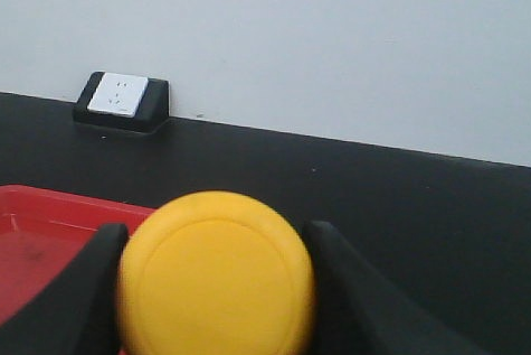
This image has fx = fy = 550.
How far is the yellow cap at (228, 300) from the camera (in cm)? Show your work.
True size ≈ 3.7 cm
Endpoints: (119, 300), (313, 300)
Size in the image = 313 − 119 = 194 px
Distance from the camera = focal length × true size / size in the image = 550 × 3.7 / 194 = 10.5 cm
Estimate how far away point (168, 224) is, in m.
0.110
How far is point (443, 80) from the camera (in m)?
0.854
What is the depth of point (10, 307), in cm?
53.5
